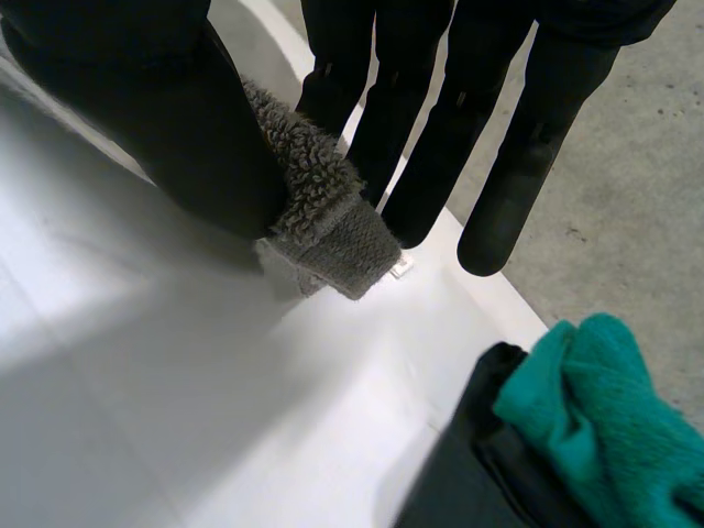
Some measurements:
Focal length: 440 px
What's the camera's distance to the spot at [22, 136], in mm? A rough figure will do. -> It's about 196 mm away.
Depth check: is the dark cloth located at [473, 463] in front of the spot at [417, 310] from the camera's point of view? -> yes
What's the extra depth of the spot at [558, 245] beyond the spot at [37, 432], in mm? A rough figure will do. -> 444 mm, approximately.
Between the spot at [172, 215] and the spot at [669, 53], which is nearer the lens? -> The spot at [172, 215] is closest.
Is the spot at [156, 262] less than 100 mm from the camera? -> no
